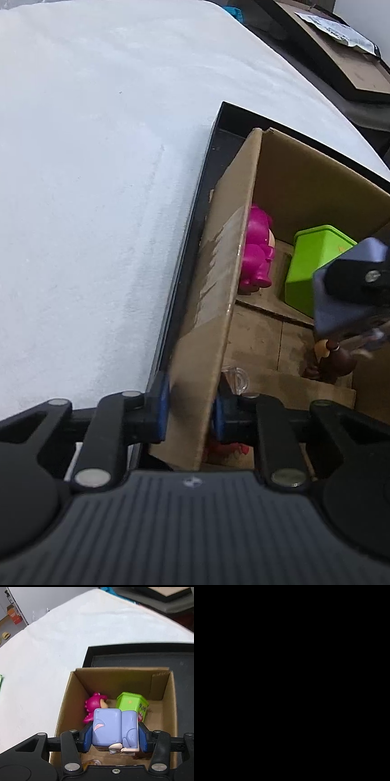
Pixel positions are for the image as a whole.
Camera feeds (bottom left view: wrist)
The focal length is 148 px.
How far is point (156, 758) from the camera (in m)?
0.063
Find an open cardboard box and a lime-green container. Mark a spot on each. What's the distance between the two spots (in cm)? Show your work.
Open cardboard box: at (124, 679), depth: about 21.7 cm
Lime-green container: at (131, 703), depth: about 21.7 cm
Difference across the image: about 3.8 cm
Depth difference = 21.7 - 21.7 = 0.0 cm
Total distance = sqrt(difference across the image^2 + depth difference^2) = sqrt(3.8^2 + 0.0^2) = 3.8 cm
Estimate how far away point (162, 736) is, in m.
0.085
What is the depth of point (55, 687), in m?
0.326
